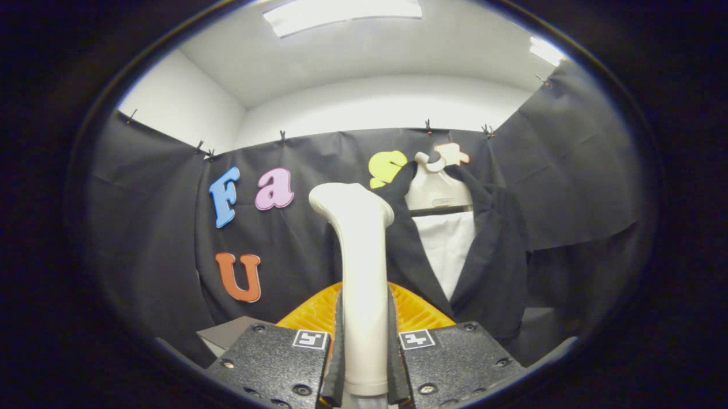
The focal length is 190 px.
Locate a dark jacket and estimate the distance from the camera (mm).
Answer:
(484, 257), 250 mm

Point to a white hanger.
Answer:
(434, 185)

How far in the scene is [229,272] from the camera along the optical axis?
0.70 m

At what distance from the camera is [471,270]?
0.830 ft

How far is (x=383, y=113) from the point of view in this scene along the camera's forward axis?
0.96 metres

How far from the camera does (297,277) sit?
0.71 metres

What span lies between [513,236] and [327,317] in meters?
0.36

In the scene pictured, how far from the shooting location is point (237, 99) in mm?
1195

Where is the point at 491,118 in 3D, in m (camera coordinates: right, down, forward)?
(0.865, -0.685, 0.900)

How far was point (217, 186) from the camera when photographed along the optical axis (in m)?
0.79

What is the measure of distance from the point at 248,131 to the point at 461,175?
1.45 m

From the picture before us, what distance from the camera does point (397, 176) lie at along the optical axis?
36.2 cm

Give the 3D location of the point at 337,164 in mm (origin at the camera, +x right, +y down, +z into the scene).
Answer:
(-123, -215, 847)

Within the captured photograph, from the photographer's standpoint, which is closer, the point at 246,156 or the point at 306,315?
the point at 306,315

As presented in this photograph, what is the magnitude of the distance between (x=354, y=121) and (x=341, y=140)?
0.20 m

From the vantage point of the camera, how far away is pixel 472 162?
83.8 centimetres

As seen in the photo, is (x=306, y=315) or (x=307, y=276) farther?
(x=307, y=276)

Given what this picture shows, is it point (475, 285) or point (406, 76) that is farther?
point (406, 76)

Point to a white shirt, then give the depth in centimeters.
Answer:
(449,251), 28.8 centimeters

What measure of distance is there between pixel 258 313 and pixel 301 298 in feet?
0.98

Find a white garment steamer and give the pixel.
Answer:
(359, 257)
